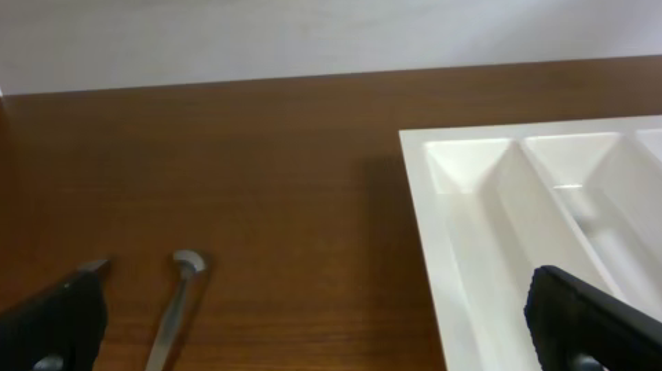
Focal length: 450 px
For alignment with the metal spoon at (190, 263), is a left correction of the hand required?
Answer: Yes
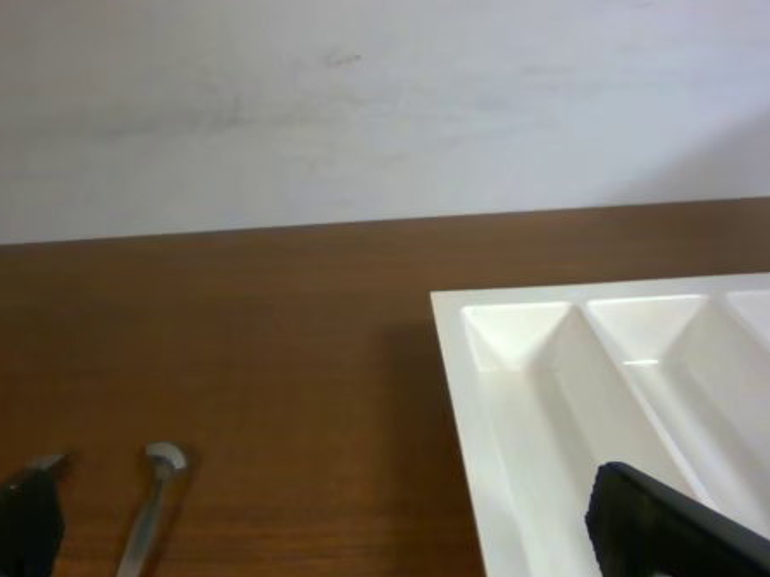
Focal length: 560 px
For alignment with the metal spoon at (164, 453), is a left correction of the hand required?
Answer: Yes
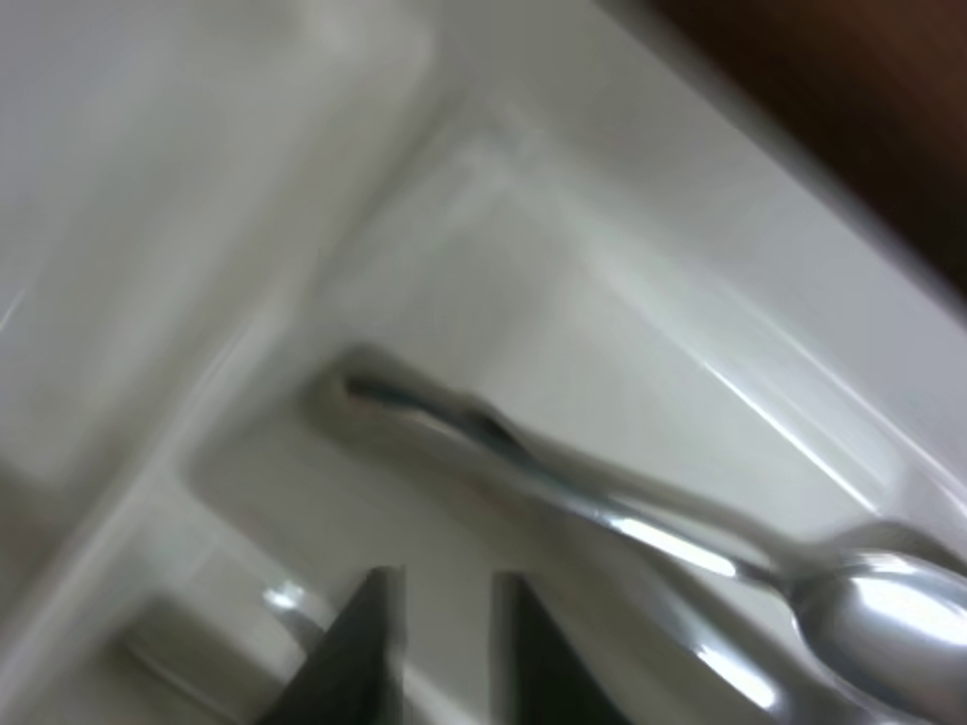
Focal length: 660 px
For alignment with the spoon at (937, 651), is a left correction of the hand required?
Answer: No
